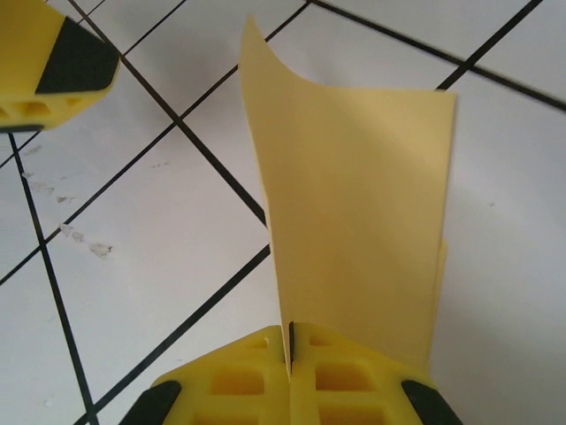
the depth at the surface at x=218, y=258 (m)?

0.143

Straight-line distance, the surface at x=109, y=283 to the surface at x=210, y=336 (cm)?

6.2

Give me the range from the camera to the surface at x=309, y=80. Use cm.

16.6

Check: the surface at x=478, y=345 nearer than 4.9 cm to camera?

No.

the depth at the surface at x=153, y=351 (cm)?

13.6

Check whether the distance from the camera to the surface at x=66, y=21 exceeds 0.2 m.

No.

